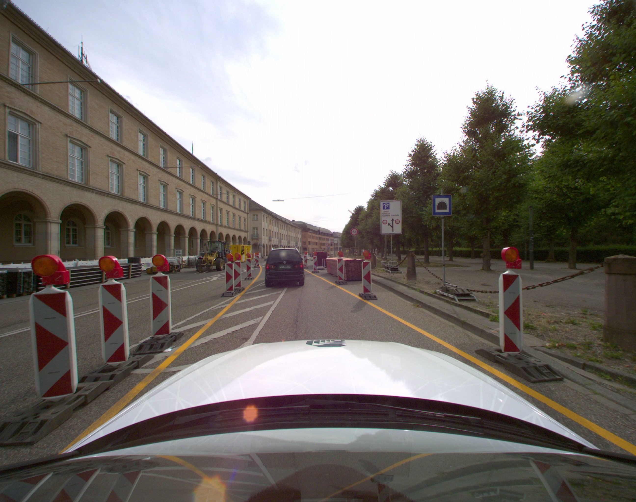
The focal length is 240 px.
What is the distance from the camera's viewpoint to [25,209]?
1528 cm

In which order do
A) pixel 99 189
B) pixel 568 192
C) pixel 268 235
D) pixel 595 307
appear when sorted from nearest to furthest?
pixel 595 307, pixel 568 192, pixel 99 189, pixel 268 235

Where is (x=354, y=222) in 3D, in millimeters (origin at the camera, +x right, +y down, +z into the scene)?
(7419, -6263, 55496)

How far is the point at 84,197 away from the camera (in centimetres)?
1599

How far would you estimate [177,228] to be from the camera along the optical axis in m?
32.2

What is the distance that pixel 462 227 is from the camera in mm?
27724

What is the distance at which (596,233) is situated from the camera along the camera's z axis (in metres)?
25.8

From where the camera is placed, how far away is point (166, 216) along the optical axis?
2540 centimetres

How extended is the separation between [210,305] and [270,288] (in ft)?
9.98

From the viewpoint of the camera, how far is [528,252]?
31.7 m

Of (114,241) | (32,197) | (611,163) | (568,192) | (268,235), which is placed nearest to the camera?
(611,163)

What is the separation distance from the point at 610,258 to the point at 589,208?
52.9 feet

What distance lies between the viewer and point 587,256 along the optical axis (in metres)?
24.8

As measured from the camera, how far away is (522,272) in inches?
521

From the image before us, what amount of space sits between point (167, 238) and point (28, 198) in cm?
1299

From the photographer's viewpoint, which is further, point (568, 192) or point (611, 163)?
point (568, 192)

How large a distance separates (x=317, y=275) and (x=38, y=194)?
1623cm

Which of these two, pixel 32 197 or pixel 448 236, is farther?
pixel 448 236

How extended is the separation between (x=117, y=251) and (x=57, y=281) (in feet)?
46.8

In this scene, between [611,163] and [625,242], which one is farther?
[625,242]

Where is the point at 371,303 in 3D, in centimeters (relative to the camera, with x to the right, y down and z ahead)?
(140, 153, 681)

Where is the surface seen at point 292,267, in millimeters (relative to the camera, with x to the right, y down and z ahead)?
(-1230, 735, 9897)

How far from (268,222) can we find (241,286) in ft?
215
